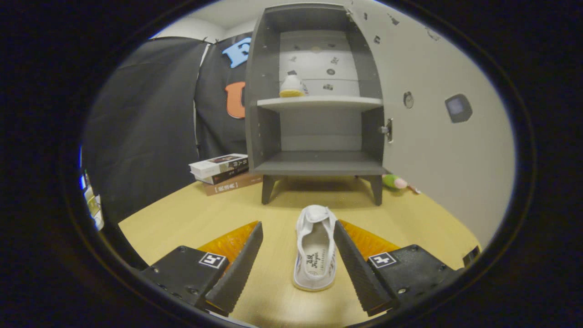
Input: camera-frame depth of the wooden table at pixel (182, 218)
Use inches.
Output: about 12.3 inches
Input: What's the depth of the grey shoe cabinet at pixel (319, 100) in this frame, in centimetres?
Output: about 32.3 centimetres
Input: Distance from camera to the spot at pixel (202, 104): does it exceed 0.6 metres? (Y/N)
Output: Y
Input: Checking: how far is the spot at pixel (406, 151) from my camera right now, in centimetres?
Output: about 22.0 centimetres
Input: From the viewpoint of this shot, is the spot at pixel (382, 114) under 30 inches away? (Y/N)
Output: Y
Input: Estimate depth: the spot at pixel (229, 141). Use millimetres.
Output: about 843 millimetres
